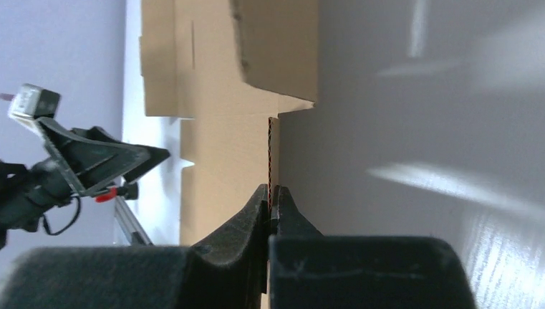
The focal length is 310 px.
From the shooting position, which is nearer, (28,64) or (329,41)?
(329,41)

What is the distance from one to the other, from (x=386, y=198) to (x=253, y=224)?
119mm

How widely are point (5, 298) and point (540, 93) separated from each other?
173 mm

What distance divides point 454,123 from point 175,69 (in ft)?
1.239

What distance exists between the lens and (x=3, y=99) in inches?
25.13

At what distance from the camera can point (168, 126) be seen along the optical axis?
19.15 inches

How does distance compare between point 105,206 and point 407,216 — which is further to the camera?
point 105,206

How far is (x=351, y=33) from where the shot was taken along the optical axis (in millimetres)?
202

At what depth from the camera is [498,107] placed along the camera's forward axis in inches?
5.41

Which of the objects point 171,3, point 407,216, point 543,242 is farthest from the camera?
point 171,3

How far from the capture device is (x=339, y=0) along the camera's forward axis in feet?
0.686

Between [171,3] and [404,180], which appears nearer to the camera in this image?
[404,180]

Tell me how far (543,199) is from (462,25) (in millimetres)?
89

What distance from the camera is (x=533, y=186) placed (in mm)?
128

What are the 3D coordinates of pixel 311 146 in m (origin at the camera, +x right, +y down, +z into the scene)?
(0.030, -0.006, 0.236)

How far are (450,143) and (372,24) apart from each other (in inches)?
3.43

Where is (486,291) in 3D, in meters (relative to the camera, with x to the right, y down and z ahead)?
(0.104, 0.067, 0.145)

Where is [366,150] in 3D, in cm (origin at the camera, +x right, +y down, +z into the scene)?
(6.0, -0.3, 19.7)

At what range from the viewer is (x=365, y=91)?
19.5 centimetres

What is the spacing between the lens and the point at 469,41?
0.146 m

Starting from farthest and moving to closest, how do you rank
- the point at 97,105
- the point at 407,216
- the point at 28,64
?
the point at 97,105 > the point at 28,64 > the point at 407,216

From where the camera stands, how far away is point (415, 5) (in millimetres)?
167

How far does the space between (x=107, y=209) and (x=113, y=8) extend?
485 millimetres
